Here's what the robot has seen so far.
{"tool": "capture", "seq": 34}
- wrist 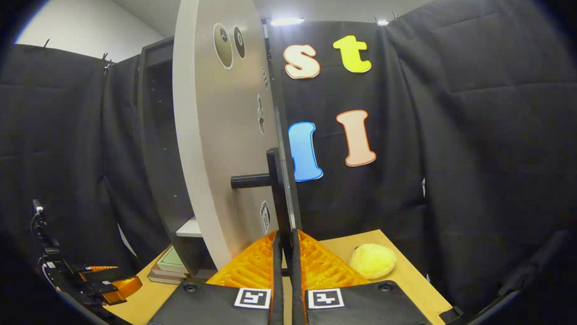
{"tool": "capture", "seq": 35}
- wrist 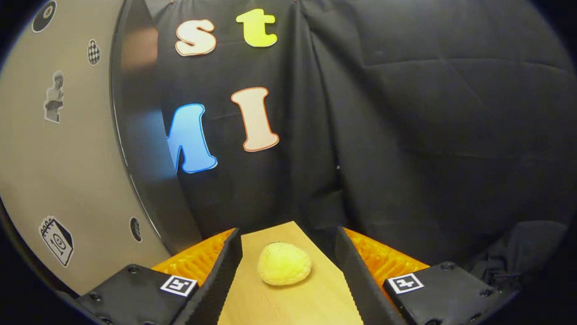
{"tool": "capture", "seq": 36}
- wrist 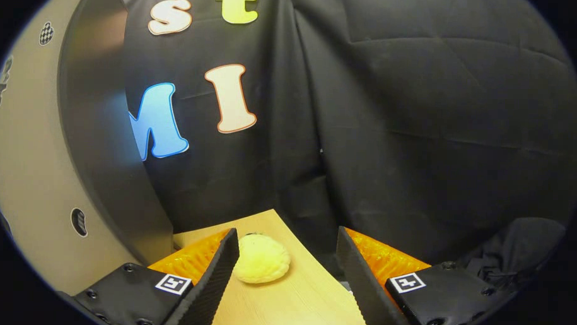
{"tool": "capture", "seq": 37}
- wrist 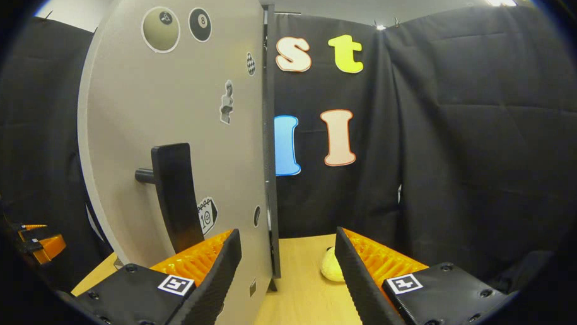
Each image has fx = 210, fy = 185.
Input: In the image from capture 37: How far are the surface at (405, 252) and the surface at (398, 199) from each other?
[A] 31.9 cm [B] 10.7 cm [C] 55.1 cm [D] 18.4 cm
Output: A
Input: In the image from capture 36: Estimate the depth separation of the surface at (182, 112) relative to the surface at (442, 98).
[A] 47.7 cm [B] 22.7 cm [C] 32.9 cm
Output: B
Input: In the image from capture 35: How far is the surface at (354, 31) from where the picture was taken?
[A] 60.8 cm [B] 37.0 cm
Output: A
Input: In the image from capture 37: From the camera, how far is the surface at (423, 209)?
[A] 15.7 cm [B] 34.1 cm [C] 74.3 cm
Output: C
